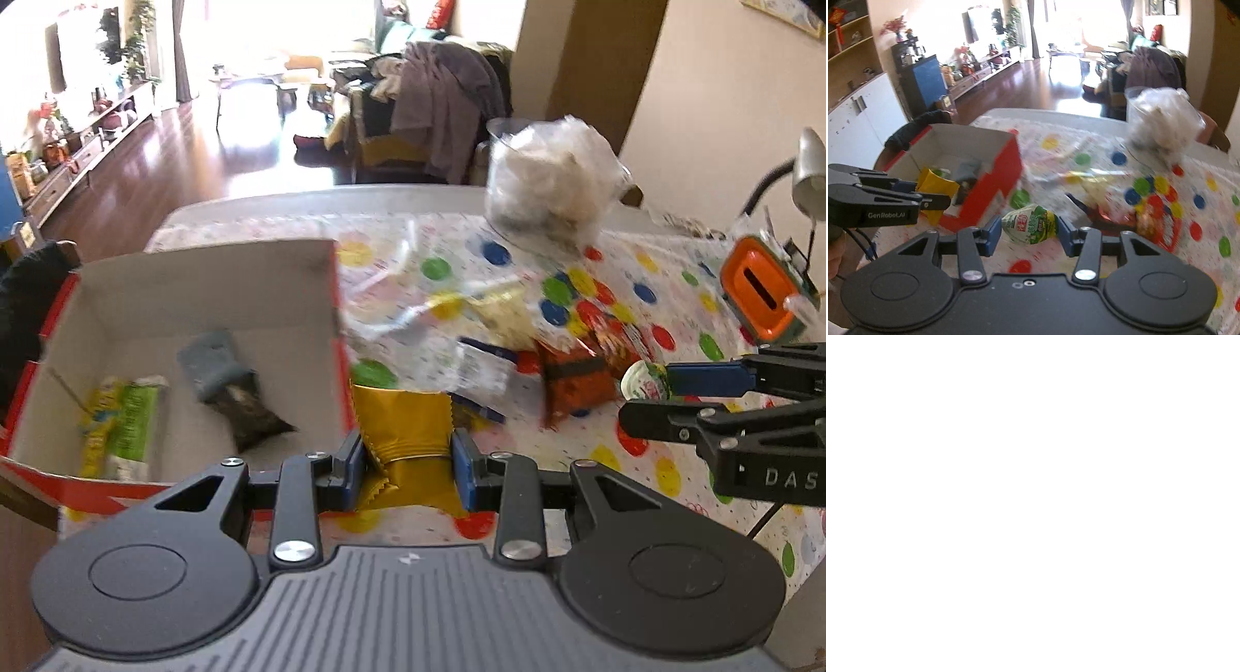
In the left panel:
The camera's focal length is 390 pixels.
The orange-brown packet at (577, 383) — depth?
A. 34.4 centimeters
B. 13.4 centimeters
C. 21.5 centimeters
A.
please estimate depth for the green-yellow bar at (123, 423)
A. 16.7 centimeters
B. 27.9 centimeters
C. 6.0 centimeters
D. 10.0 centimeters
B.
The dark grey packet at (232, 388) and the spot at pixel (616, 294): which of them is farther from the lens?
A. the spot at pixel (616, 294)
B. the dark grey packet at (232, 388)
A.
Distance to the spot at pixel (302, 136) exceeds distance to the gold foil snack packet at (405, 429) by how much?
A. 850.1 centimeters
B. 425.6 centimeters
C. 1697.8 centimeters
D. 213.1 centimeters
D.
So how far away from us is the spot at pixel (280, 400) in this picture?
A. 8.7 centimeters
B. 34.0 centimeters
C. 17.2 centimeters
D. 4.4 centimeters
B.
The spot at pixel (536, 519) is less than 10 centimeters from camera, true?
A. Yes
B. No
A.
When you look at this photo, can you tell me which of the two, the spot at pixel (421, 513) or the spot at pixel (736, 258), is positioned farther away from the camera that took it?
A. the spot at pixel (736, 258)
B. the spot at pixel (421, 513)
A.
